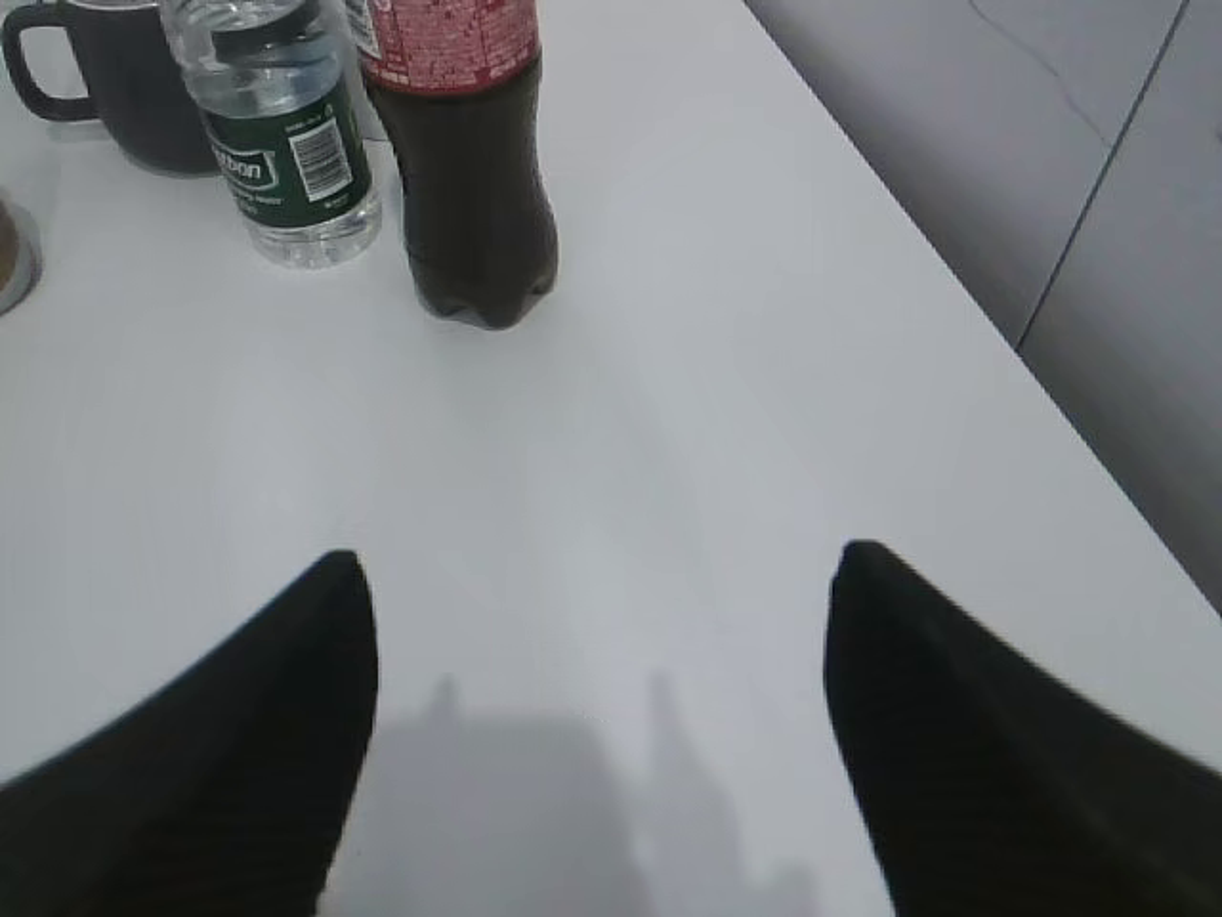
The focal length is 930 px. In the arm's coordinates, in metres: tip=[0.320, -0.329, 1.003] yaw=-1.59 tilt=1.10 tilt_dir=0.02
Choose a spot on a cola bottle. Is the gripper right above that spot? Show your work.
Cola bottle: at (461, 151)
Going straight down, the gripper lands at: (648, 899)
Gap right in the image: about -0.049 m
Gap up in the image: about 0.204 m
Image right, in the arm's axes = (cos(yaw), sin(yaw)) = (cos(-1.59), sin(-1.59)) = (-0.019, -1.000)
Image up, in the arm's axes = (-sin(yaw), cos(yaw)) = (1.000, -0.019)
Move = gap right * image right + gap up * image up = -0.049 * (-0.019, -1.000) + 0.204 * (1.000, -0.019) = (0.205, 0.045) m
Goal = tip + move = (0.320, -0.329) + (0.205, 0.045) = (0.525, -0.284) m
Length of the move = sqrt(0.205^2 + 0.045^2) = 0.210 m
Lined up (within 0.02 m)? 0.210 >= 0.02, so no
